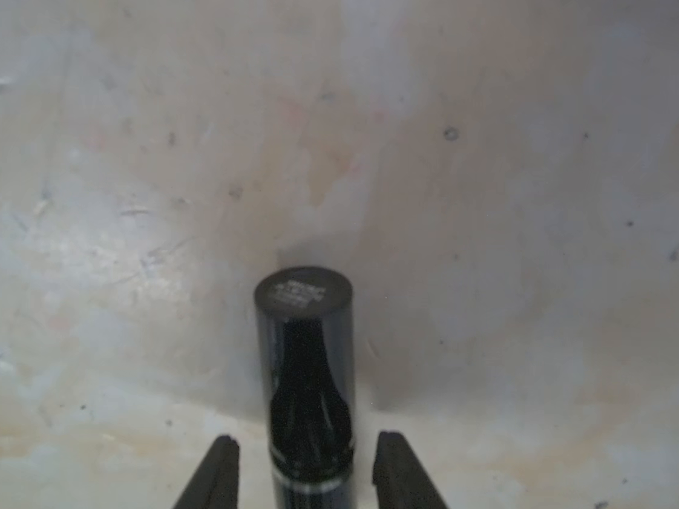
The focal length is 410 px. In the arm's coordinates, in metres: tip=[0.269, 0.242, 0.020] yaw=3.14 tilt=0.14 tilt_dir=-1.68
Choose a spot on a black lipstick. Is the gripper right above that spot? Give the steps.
Black lipstick: pixel (305, 377)
Where the gripper would land: (308, 444)
Error right in the image ≈ -0.001 m
Error up in the image ≈ 0.025 m
Image right, in the arm's axes = (cos(yaw), sin(yaw)) = (cos(3.14), sin(3.14)) = (-1.000, 0.002)
Image up, in the arm's axes = (-sin(yaw), cos(yaw)) = (-0.002, -1.000)
Move = error right · image right + error up · image up = -0.001 · (-1.000, 0.002) + 0.025 · (-0.002, -1.000) = (0.001, -0.025) m
New position = tip + move = (0.269, 0.242) + (0.001, -0.025) = (0.270, 0.217) m
Distance to move = √(0.001² + (-0.025)²) = 0.025 m
Lined up (within 0.02 m)? 0.025 ≥ 0.02, so no
